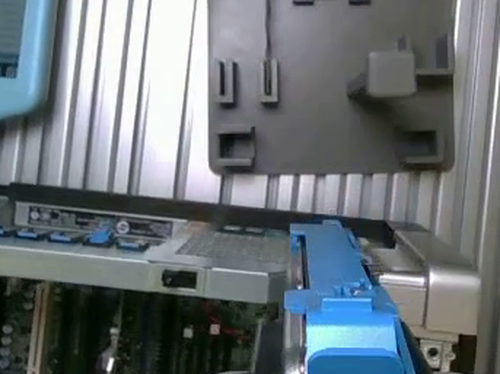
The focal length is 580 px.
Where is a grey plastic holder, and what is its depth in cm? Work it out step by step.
Pixel: (330, 9)
Edge pixels: (209, 46), (453, 44)
Size in the image = √((453 − 209)² + (46 − 44)²) = 244 px
Actual size ≈ 19.8 cm
Distance = focal length × actual size / size in the image = 580 × 19.8 / 244 = 47.1 cm
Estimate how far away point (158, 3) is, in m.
0.49
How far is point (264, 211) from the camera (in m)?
0.47
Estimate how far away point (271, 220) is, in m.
0.47
